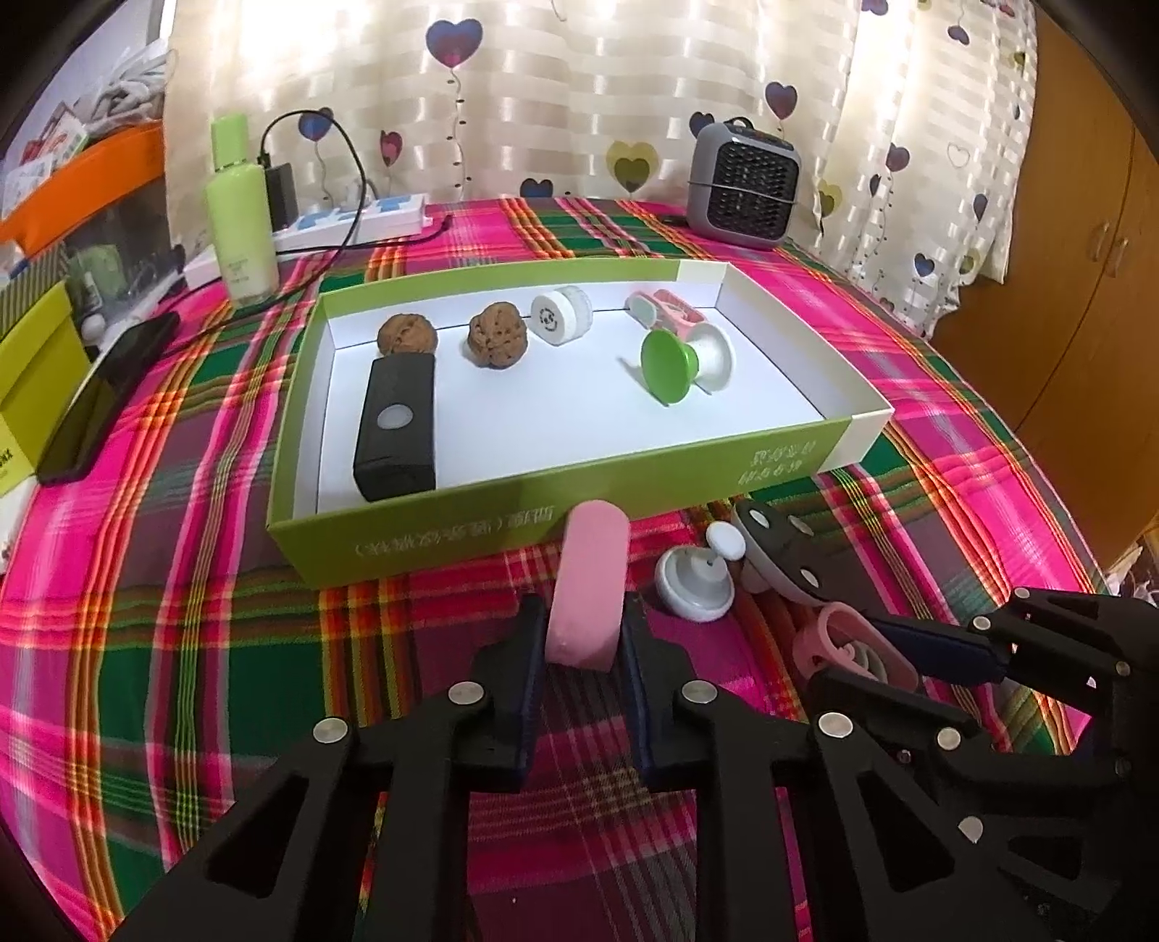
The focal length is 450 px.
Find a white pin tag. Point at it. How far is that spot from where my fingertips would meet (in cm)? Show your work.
Where the fingertips would meet: at (578, 609), depth ≈ 13.1 cm
White pin tag: at (694, 584), depth ≈ 12.0 cm
Ahead = object depth - fingertip depth = 12.0 - 13.1 = -1.1 cm
Right of the fingertips ≈ 3.3 cm
Down from the fingertips ≈ -0.9 cm
Distance = √(ahead² + right² + down²) = √((-1.1)² + 3.3² + (-0.9)²) = 3.6 cm
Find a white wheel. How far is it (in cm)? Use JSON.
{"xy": [560, 314], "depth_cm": 19.8}
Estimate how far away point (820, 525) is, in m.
0.159
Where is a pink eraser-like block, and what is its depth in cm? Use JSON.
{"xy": [589, 580], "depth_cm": 11.0}
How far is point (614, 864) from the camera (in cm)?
8.3
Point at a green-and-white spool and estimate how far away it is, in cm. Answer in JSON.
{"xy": [678, 363], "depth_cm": 17.8}
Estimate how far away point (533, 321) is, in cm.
21.5
